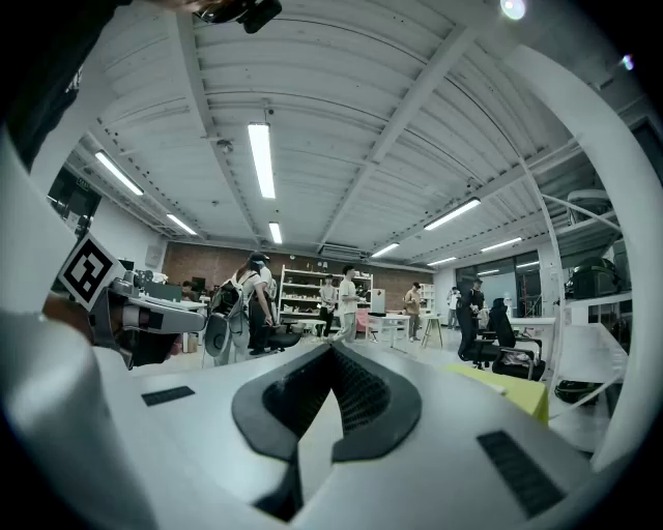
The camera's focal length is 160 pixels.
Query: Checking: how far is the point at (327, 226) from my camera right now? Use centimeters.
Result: 384.9 cm
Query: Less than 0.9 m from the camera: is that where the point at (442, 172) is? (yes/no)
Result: No
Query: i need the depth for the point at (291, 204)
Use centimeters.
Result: 298.3 cm
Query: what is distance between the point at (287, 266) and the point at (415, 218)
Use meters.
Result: 3.800 m
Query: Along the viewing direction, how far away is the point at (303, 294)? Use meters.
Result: 4.639 m
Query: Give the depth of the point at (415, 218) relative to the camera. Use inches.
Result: 126.2 in
